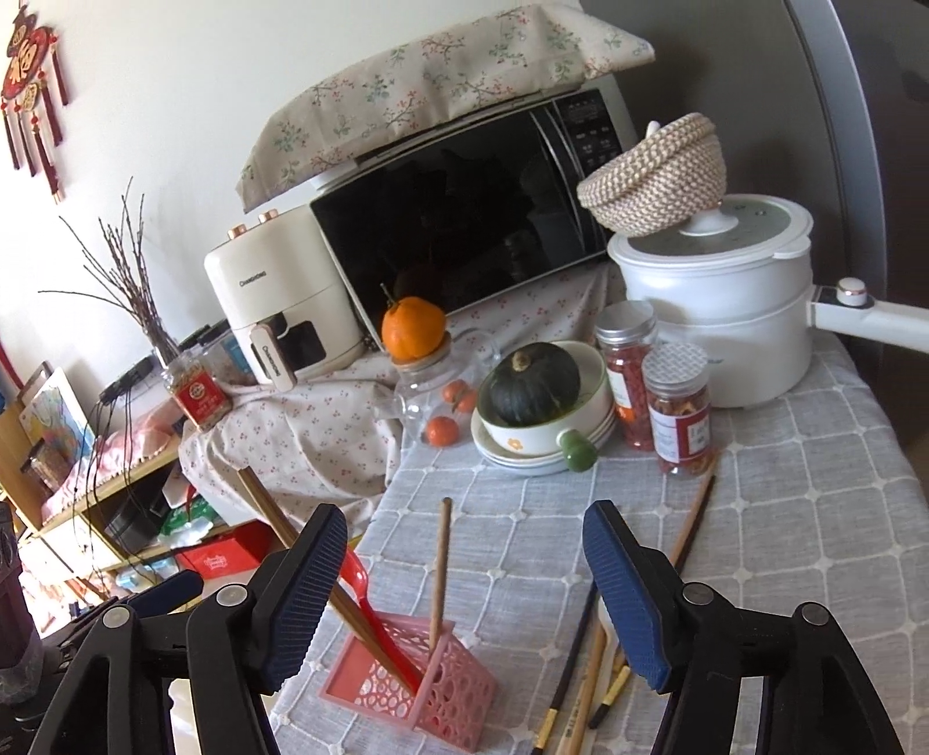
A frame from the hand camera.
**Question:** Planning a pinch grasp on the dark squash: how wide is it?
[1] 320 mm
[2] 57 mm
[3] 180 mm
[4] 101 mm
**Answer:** [4] 101 mm

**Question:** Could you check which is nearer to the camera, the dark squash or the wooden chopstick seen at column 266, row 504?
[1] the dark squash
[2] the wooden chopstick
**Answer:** [2] the wooden chopstick

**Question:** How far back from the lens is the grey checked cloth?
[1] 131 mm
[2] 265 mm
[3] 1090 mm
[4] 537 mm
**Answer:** [2] 265 mm

